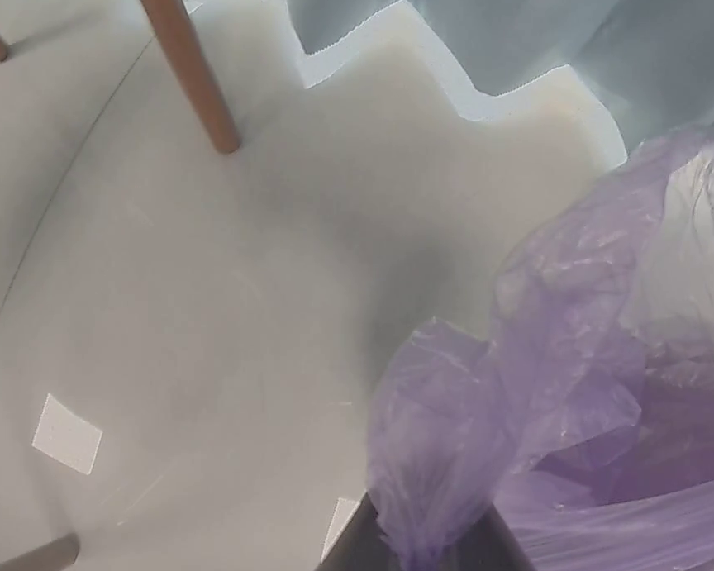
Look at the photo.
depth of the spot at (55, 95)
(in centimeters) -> 40.3cm
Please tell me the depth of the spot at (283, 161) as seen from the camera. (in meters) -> 0.413m
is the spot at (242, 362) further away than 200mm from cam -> yes
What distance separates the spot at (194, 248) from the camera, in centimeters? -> 39.0cm
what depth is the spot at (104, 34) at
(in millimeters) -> 421mm
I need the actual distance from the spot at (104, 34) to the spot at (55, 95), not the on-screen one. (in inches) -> 3.7in
